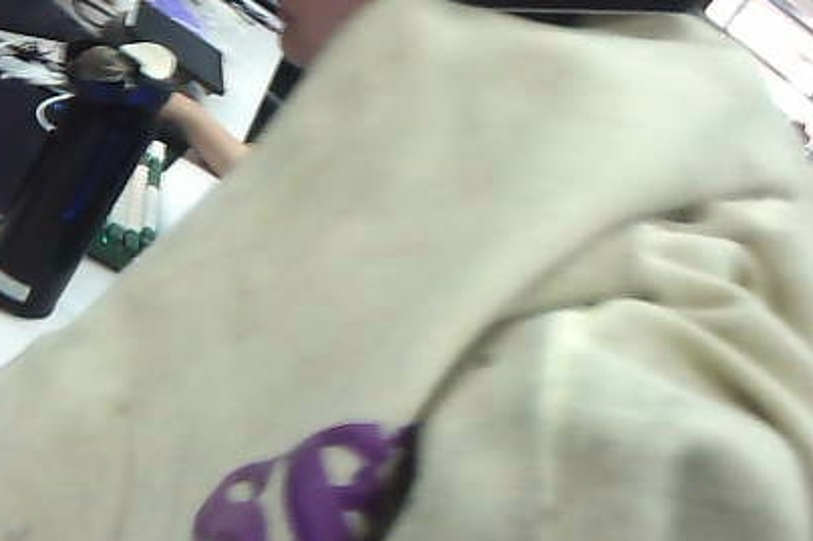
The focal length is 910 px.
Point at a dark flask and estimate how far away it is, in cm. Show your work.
Pixel: (79, 173)
Opposite edges: (13, 313), (133, 47)
Size in pixels = √((133 − 13)² + (313 − 47)²) = 292 px
Real size ≈ 25.4 cm
Depth = focal length × real size / size in pixels = 910 × 25.4 / 292 = 79.2 cm
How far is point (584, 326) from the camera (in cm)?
13.9
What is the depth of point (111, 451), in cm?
17.6
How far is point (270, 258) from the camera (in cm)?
18.1
